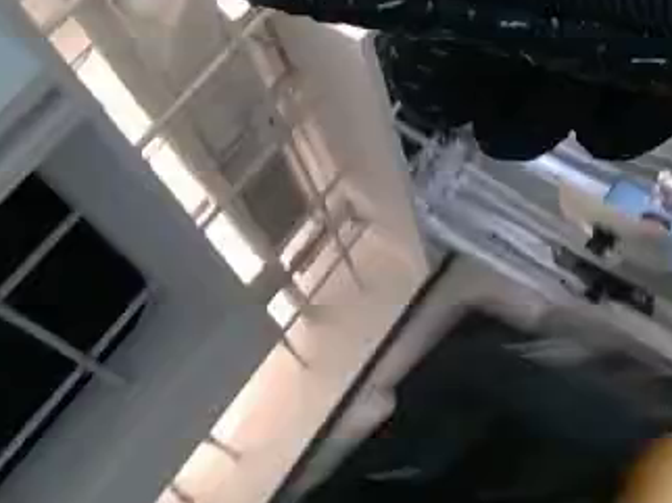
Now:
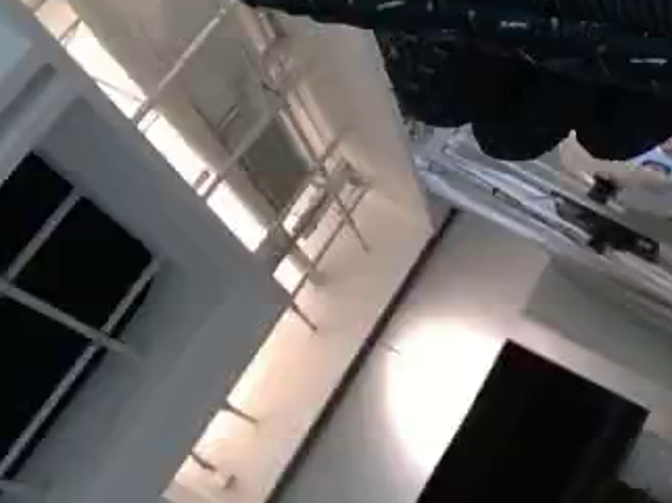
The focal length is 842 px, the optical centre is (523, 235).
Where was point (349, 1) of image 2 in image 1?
on the gripper
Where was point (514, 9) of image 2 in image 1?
on the gripper
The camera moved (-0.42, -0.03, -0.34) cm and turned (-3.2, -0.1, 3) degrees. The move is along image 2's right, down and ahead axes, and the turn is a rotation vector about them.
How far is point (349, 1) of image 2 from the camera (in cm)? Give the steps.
Match in image 1: it moves with the camera, so can't triangulate
Estimated depth ≈ 8.3 cm
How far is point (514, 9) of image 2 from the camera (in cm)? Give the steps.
Match in image 1: it moves with the camera, so can't triangulate
Estimated depth ≈ 7.5 cm
